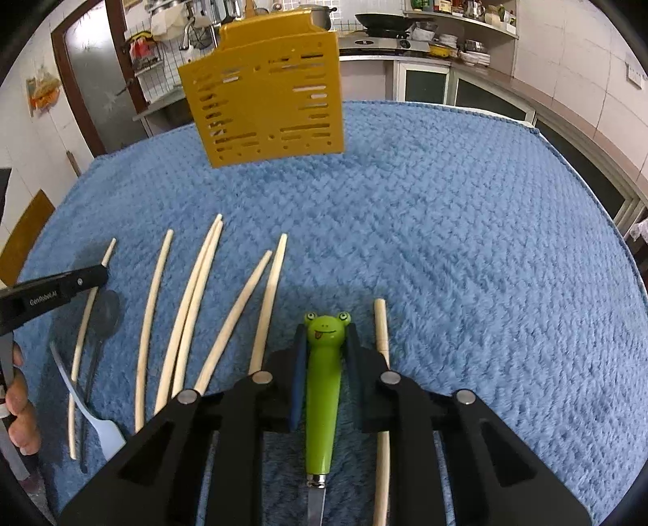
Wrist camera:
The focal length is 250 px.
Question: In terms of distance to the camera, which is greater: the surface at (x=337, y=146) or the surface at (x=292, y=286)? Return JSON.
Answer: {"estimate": "surface at (x=337, y=146)"}

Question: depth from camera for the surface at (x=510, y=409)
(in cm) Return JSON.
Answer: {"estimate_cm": 9}

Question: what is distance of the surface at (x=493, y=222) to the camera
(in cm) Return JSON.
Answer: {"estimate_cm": 17}

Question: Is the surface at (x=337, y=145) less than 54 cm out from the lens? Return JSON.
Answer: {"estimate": true}

